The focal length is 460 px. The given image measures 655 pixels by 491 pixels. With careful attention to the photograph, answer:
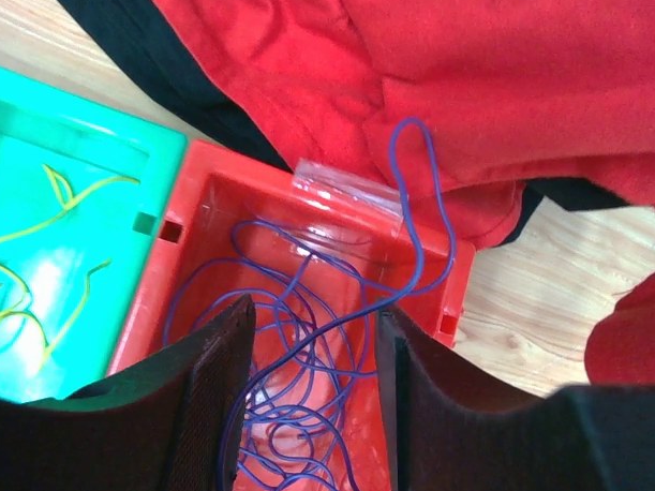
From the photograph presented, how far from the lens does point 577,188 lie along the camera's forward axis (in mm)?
166

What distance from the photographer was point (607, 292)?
0.965 ft

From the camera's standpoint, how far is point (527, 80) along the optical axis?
15.5 cm

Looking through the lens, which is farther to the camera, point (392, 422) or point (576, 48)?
point (576, 48)

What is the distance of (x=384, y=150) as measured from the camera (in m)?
0.207

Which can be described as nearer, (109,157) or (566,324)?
(109,157)

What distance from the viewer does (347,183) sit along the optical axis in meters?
0.177

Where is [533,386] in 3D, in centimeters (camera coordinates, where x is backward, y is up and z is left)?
(-27.7, -8.6, -12.5)

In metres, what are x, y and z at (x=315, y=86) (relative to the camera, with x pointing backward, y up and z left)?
(-0.238, 0.082, 0.006)

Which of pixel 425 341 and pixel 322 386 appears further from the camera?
pixel 322 386

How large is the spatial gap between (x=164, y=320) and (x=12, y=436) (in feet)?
0.450

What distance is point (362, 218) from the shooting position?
0.177m

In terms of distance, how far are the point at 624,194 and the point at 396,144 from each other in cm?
9.2

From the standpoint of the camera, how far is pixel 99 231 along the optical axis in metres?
0.223

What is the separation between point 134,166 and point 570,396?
0.188 m

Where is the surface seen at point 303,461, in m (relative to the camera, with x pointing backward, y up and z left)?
(-0.237, -0.111, 0.012)

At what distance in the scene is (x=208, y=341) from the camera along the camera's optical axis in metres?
0.101

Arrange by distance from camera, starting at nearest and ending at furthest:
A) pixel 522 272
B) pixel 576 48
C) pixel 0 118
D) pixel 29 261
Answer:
pixel 576 48, pixel 0 118, pixel 29 261, pixel 522 272

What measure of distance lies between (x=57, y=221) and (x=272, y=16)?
147mm

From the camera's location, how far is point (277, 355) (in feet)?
0.780

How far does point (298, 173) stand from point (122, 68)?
127 mm

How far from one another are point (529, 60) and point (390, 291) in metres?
0.118

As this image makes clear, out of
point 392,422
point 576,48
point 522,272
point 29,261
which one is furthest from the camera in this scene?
point 522,272
